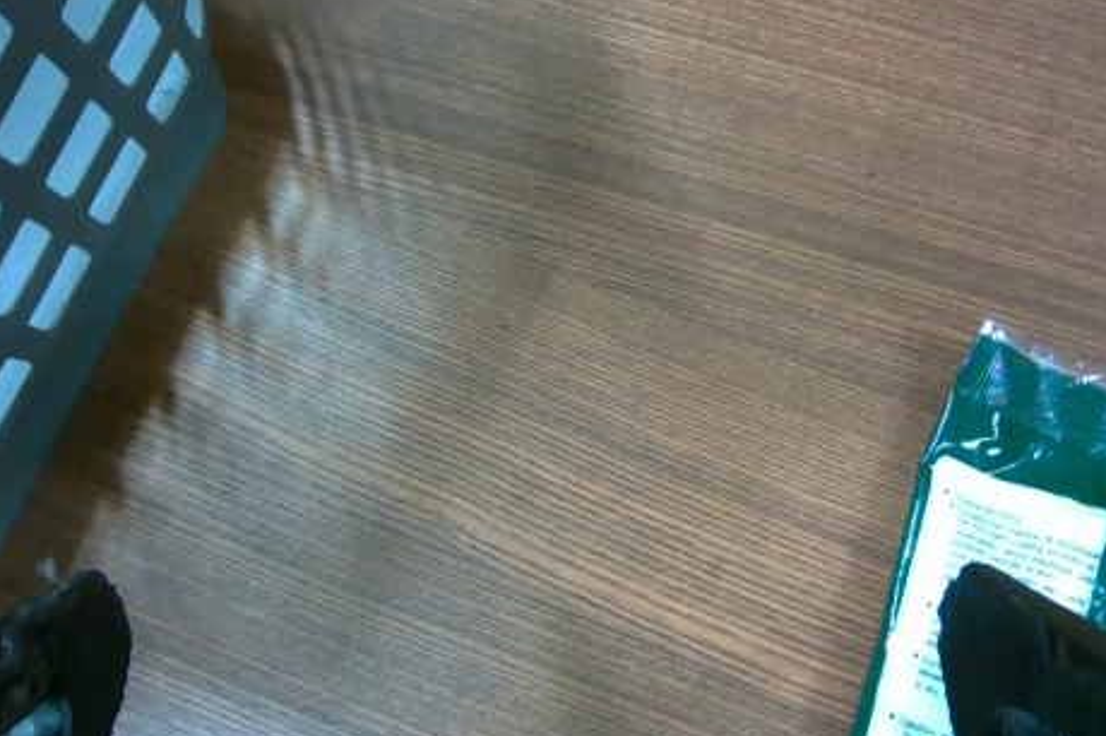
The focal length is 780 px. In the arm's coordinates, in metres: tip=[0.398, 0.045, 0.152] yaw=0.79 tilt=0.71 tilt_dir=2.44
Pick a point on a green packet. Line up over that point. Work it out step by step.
Green packet: at (1092, 489)
Going straight down, the gripper lands at: (566, 569)
Error right in the picture ≈ 0.159 m
Error up in the picture ≈ 0.025 m
Picture right, in the arm's axes = (cos(yaw), sin(yaw)) = (cos(0.79), sin(0.79)) = (0.704, 0.710)
Picture up, in the arm's axes = (-sin(yaw), cos(yaw)) = (-0.710, 0.704)
Move = error right * picture right + error up * picture up = 0.159 * (0.704, 0.710) + 0.025 * (-0.710, 0.704) = (0.094, 0.130) m
Goal = tip + move = (0.398, 0.045) + (0.094, 0.130) = (0.492, 0.175) m
Distance to move = sqrt(0.094^2 + 0.130^2) = 0.160 m
Lined up before the move (within 0.02 m)? 0.160 >= 0.02, so no
